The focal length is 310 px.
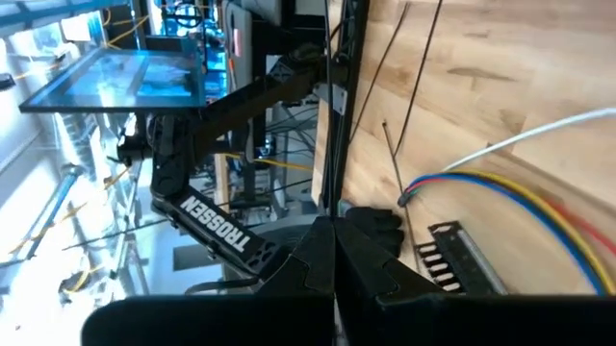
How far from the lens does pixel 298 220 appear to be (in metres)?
1.926

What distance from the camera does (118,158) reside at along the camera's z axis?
0.996 m

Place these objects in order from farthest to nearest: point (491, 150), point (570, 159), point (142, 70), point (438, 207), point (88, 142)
1. point (88, 142)
2. point (142, 70)
3. point (438, 207)
4. point (491, 150)
5. point (570, 159)

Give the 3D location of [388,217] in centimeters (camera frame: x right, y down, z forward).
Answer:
(13.7, 7.3, 54.9)

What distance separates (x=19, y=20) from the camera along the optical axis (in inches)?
108.10

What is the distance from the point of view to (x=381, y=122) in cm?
56.3

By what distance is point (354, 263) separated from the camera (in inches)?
3.06

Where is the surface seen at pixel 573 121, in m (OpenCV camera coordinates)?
(0.232, -0.049, 0.271)

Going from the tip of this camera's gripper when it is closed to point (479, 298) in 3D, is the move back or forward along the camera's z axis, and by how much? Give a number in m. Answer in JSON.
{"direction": "back", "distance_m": 0.074}

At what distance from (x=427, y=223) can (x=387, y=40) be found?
305 millimetres

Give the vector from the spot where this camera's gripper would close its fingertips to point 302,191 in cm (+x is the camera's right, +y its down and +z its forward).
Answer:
(-6.4, 8.7, 205.3)

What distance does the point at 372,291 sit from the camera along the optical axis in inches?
2.55

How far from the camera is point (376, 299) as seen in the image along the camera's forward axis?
63 millimetres

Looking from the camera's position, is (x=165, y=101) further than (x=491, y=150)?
Yes

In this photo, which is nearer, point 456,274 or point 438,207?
point 456,274

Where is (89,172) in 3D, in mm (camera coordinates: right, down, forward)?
(-3071, -55, 4278)

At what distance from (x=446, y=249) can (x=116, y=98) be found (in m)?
0.925

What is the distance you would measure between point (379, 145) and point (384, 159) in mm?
29

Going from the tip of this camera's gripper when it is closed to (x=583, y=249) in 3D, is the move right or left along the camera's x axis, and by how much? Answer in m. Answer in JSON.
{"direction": "right", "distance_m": 0.227}

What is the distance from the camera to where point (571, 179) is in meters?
0.277

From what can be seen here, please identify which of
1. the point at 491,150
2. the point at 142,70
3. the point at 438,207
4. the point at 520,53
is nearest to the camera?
the point at 520,53

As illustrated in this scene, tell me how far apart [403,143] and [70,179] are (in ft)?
16.239

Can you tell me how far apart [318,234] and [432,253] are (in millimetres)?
396

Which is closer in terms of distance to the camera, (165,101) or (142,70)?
(165,101)

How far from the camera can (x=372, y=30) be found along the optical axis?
55.4cm

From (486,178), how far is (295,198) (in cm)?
171.5

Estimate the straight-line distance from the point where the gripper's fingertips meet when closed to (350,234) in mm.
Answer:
23
